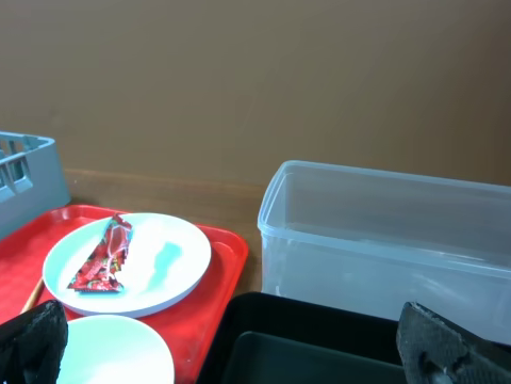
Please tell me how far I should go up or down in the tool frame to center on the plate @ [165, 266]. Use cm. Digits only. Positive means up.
-18

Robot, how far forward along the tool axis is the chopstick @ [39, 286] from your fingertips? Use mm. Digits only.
219

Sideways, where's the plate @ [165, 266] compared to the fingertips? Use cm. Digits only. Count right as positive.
-8

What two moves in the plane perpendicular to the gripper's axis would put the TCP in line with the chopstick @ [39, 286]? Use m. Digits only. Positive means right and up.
[-0.21, -0.17]

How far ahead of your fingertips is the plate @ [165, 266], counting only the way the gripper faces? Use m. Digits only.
0.26

